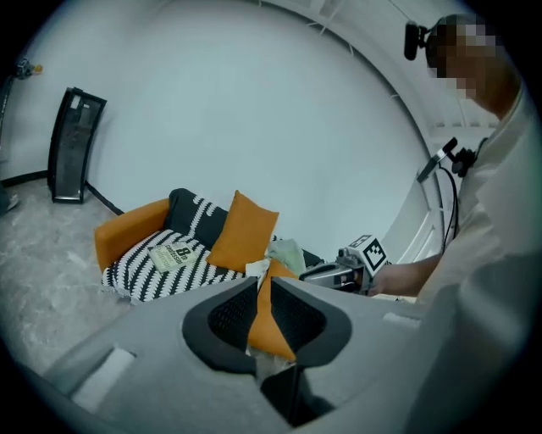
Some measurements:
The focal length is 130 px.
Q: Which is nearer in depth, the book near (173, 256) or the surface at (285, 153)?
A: The book near (173, 256).
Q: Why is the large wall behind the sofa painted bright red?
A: The wall behind the sofa isn't red; it is a plain pale white or grey.
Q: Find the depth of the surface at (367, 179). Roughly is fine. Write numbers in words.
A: Ninety-nine centimetres.
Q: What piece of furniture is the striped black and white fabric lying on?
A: On the sofa
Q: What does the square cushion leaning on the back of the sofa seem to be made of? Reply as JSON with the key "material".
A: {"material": "fabric"}
